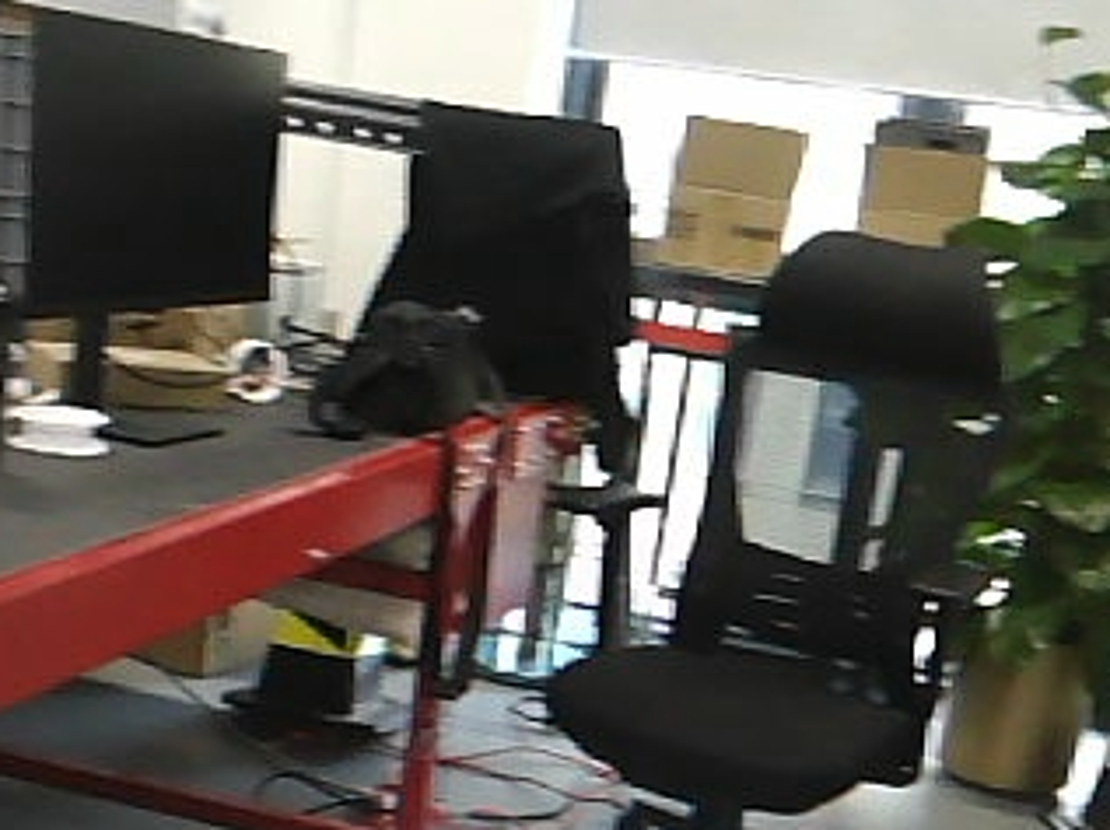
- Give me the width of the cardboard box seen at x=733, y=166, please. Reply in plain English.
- The span of the cardboard box seen at x=733, y=166 from edge to edge is 0.22 meters.
